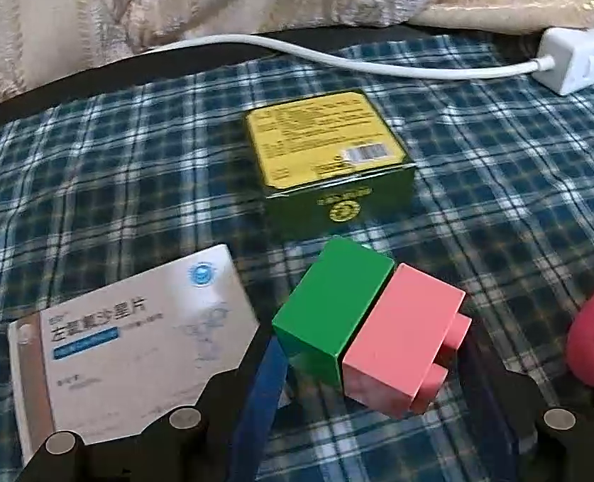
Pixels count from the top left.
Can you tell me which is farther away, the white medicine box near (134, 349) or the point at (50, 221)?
The point at (50, 221)
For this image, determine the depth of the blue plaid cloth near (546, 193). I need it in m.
0.201 metres
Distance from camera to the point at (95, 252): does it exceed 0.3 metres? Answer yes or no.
No
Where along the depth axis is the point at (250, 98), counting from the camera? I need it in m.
0.268 metres
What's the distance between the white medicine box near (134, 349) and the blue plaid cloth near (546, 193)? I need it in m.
0.205 metres
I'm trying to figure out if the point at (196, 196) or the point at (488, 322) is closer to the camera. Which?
The point at (488, 322)
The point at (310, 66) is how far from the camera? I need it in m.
0.289 metres
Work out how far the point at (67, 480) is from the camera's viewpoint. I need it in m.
0.063 metres
